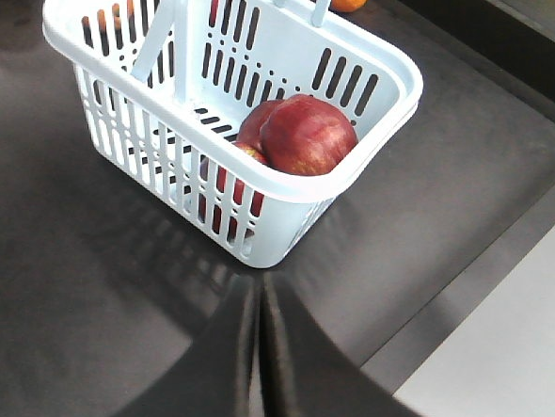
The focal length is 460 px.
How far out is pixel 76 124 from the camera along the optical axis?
1.535 ft

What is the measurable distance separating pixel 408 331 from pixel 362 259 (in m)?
0.110

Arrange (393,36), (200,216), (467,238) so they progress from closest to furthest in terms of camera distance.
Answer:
(200,216), (467,238), (393,36)

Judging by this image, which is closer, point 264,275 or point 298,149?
point 298,149

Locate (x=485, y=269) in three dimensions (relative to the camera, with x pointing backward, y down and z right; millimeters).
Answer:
(-375, 48, 163)

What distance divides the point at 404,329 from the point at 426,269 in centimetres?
12.4

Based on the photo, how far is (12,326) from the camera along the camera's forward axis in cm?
33.1

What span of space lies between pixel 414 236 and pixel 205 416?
1.391 feet

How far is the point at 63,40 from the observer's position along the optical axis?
316 millimetres

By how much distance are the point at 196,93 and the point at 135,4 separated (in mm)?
123

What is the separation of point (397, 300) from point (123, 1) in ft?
1.159

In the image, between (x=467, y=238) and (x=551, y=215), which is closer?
(x=551, y=215)

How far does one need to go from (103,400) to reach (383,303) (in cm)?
23.3

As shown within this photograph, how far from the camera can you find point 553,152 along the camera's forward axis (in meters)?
0.585

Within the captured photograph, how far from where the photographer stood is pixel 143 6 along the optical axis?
0.442 meters

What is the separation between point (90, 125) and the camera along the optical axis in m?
0.397

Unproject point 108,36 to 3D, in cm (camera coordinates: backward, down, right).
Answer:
(-39.6, -15.0, -14.7)

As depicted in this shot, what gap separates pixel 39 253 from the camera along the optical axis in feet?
1.214

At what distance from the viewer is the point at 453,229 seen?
47.7 centimetres

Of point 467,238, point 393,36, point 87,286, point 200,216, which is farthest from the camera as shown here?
point 393,36

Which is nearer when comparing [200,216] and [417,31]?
[200,216]

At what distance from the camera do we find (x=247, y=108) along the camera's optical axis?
1.631ft

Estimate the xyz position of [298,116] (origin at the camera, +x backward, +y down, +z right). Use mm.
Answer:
(-360, -72, 17)
